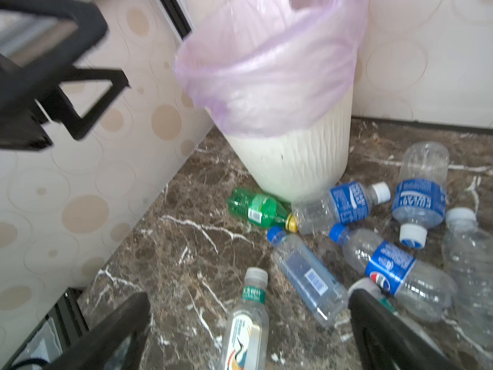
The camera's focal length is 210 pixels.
<question>If the green plastic bottle at pixel (259,208) and the blue-capped bottle at pixel (421,194) got mixed up and traded places, where would the green plastic bottle at pixel (259,208) sit relative to the blue-capped bottle at pixel (421,194) afterward, right or left?
1. right
2. left</question>
<answer>1</answer>
<question>Which way, right or left in the camera's view, would the green plastic bottle at pixel (259,208) move if kicked on the side turned toward the blue-capped bottle at pixel (421,194)?
1. left
2. right</question>
<answer>1</answer>
